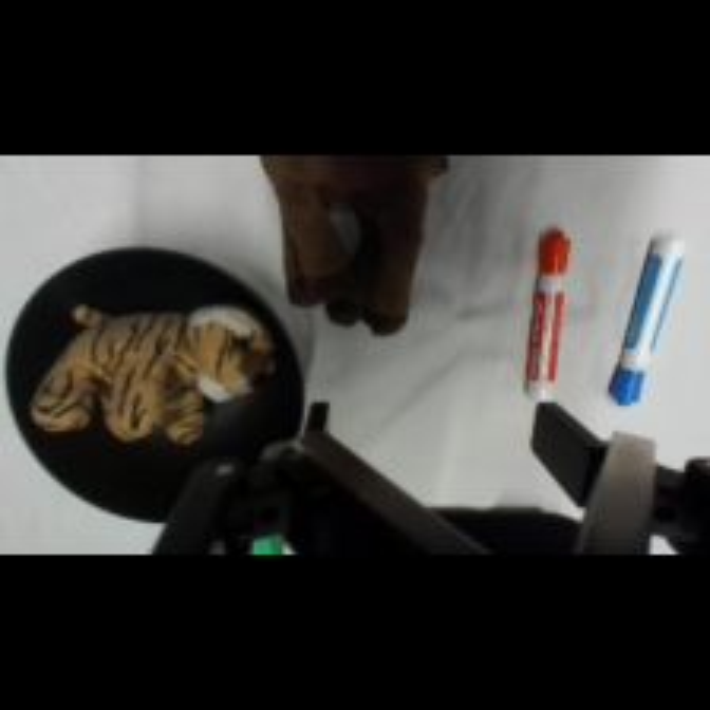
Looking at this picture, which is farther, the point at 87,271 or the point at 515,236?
the point at 515,236

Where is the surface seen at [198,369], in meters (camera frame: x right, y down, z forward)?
(-0.099, 0.006, 0.239)

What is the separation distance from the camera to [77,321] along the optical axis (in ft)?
0.810

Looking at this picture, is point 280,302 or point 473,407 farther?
point 473,407

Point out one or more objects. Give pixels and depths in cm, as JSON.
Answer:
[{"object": "toy tiger", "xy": [150, 372], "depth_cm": 22.3}, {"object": "black bowl", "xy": [39, 340], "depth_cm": 23.2}, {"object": "blue pen", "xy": [645, 321], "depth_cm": 28.9}, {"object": "red pen", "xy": [546, 312], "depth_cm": 28.4}]

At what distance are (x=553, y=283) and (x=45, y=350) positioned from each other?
341 millimetres

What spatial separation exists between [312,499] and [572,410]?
0.287 m

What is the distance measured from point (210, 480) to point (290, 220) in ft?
0.565

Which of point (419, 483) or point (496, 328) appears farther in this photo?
point (419, 483)

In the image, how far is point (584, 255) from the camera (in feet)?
0.923

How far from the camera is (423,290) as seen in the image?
0.926 ft

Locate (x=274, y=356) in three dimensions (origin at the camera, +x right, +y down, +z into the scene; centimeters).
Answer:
(-5.5, -0.2, 25.6)

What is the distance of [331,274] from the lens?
0.238 m

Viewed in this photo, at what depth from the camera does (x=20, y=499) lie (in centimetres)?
31.0

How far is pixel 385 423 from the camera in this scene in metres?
0.307

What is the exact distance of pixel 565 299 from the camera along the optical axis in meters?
0.289

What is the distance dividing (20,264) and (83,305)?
70mm

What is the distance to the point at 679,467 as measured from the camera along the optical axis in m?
0.328
